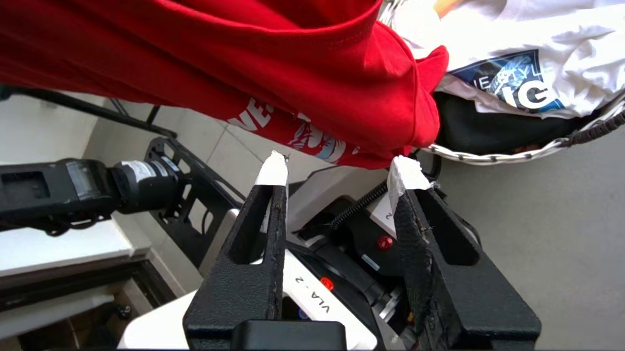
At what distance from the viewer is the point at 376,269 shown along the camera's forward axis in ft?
2.15

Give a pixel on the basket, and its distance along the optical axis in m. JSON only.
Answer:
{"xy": [492, 157], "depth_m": 0.475}

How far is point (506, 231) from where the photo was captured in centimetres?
75.7

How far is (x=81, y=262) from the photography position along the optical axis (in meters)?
1.13

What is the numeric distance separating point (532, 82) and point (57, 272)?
1.40 meters

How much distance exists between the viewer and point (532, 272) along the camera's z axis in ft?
2.40

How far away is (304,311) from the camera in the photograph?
0.41m

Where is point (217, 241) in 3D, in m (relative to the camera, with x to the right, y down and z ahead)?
(-0.153, 0.105, 0.523)

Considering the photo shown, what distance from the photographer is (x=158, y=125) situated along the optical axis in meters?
1.36

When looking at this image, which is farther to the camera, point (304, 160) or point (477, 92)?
point (304, 160)

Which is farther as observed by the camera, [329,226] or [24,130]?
[24,130]

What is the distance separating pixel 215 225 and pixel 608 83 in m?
0.57

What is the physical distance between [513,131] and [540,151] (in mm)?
52

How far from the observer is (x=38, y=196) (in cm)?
39.4

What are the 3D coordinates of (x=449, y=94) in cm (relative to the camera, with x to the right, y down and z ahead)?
(22.5, -13.3, 53.8)

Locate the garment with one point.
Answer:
[240, 61]

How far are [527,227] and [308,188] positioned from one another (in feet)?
1.66

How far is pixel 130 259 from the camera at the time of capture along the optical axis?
1301 mm

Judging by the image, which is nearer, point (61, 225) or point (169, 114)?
point (61, 225)
